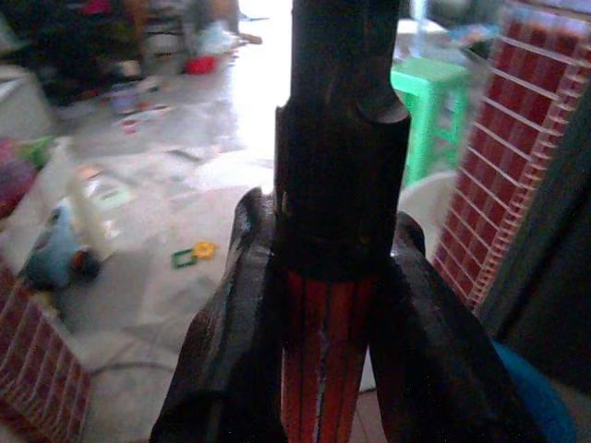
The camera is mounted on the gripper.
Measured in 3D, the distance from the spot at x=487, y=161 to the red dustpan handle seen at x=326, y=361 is 674mm.
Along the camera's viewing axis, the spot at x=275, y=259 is 76mm out.
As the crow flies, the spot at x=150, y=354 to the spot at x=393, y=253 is 974mm.
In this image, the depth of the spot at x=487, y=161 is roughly 659mm.
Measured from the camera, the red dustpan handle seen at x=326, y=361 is 84mm away.
